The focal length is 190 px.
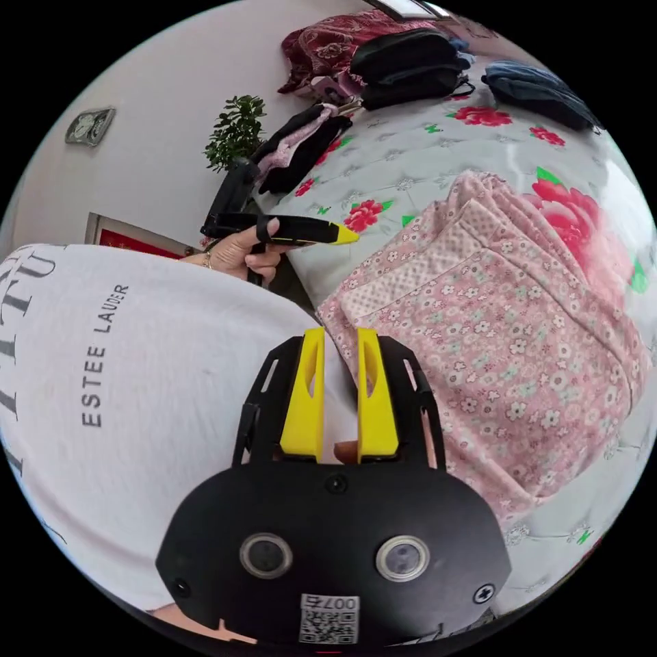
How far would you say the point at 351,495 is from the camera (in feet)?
0.134

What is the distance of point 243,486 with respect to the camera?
4.2cm

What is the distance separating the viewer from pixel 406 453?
55 mm

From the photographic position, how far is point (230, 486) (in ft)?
0.137

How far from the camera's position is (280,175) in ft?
1.458

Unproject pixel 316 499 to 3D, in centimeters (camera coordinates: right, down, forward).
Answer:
(-0.3, 4.4, 4.0)

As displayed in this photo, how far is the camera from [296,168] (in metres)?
0.457

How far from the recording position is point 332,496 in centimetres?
4.1

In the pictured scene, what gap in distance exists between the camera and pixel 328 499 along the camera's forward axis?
0.040 metres

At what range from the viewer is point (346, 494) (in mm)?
41

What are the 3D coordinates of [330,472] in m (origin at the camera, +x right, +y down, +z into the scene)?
(0.001, 0.039, 0.047)
